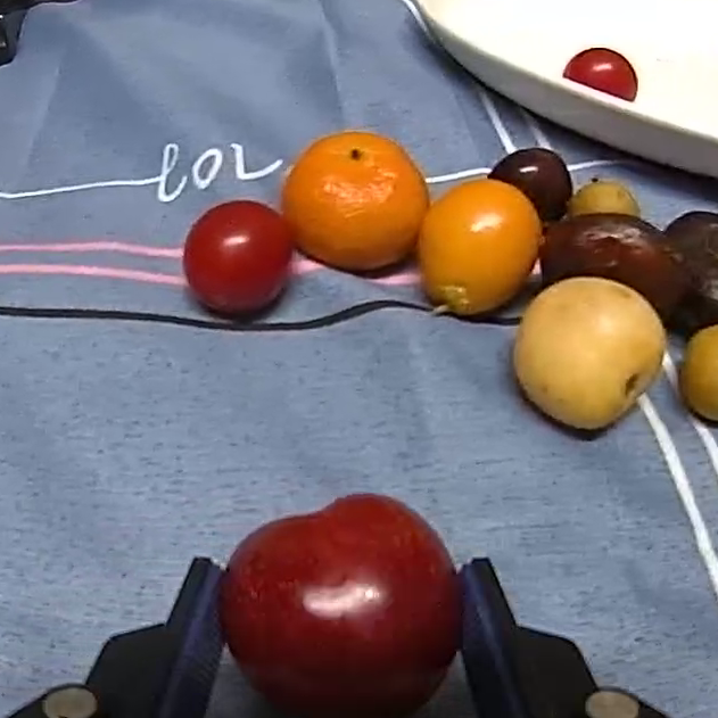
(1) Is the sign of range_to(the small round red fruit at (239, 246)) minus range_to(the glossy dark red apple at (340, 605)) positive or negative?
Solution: positive
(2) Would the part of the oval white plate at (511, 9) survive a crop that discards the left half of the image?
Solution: yes
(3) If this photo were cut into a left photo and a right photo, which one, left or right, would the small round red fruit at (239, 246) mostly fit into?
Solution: left
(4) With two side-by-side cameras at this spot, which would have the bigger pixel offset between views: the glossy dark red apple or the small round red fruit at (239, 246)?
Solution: the glossy dark red apple
